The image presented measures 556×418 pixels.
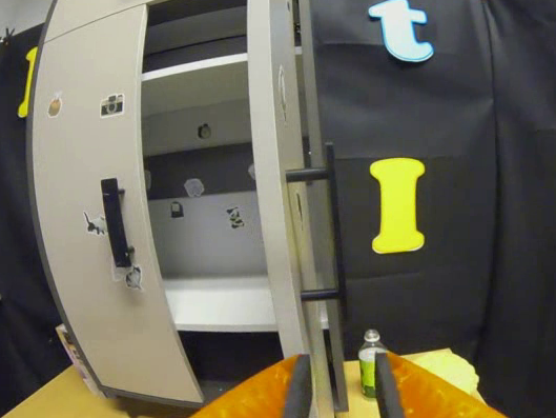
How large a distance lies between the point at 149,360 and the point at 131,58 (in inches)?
21.83

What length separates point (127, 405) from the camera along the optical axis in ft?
2.106

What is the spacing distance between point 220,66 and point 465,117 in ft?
2.286

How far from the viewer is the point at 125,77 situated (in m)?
0.431

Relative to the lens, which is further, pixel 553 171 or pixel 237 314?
pixel 553 171

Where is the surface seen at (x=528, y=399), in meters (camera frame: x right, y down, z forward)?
(0.751, 0.708, 0.677)

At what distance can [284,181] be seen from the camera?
204mm

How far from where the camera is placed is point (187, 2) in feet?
1.500

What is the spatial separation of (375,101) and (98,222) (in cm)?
72.1

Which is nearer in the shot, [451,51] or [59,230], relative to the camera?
[59,230]

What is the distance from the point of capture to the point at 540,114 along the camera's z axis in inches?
25.84

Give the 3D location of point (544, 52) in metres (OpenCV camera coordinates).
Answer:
(0.690, -0.489, 0.592)

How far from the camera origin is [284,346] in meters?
0.206

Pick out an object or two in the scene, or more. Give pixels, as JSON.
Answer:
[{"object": "small green bottle", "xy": [368, 363]}]

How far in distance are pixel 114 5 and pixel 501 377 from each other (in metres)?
1.485

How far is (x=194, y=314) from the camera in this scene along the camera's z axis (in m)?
0.538

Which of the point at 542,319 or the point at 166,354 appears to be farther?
the point at 542,319

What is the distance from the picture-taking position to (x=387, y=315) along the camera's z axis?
895 mm
